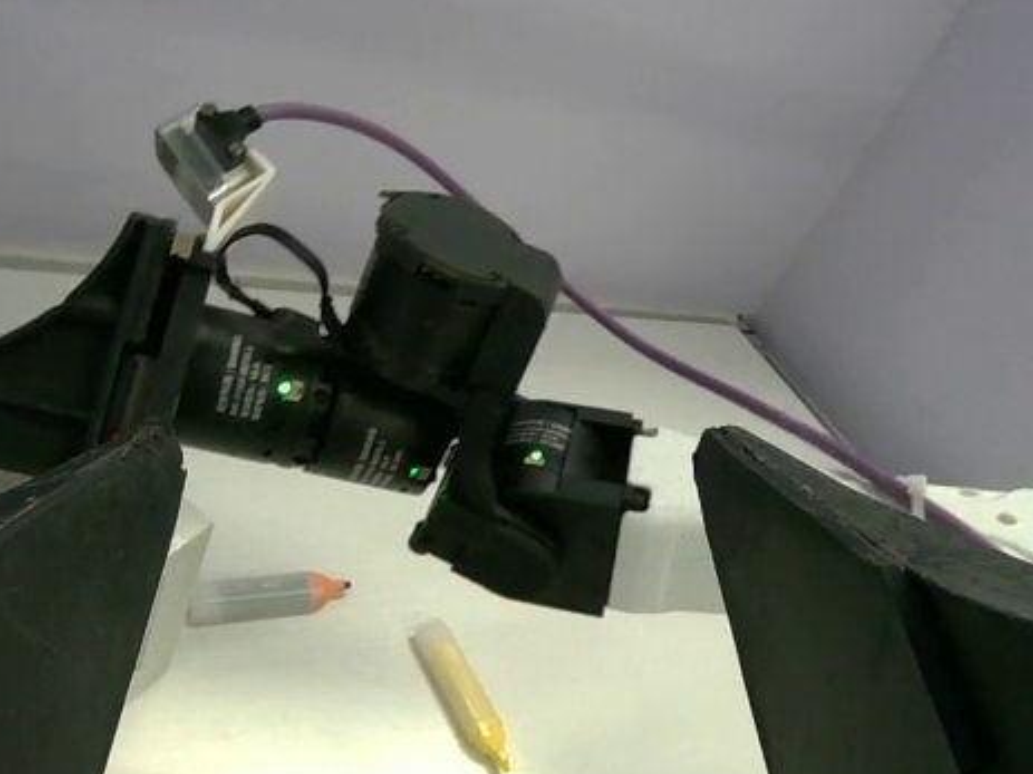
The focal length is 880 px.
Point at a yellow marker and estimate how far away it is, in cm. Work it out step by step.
Pixel: (465, 697)
Edges: (423, 626), (506, 772)
Span in the image = sqrt((506 - 423)**2 + (772 - 626)**2) = 168 px
Physical span ~ 10.1 cm
Distance from the camera = focal length * physical span / span in the image = 880 * 10.1 / 168 = 52.9 cm
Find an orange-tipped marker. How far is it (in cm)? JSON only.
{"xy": [268, 594], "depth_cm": 53.5}
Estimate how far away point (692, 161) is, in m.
0.95
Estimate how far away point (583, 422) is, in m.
0.36
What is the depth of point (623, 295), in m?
1.06
